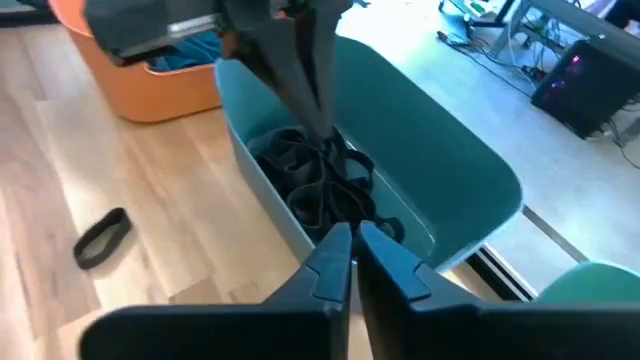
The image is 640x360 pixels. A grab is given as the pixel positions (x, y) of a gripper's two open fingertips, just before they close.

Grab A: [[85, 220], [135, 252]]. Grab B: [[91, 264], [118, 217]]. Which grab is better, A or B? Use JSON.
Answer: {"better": "A", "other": "too_narrow"}

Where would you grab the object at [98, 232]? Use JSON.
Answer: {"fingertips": [[82, 228], [128, 250]]}

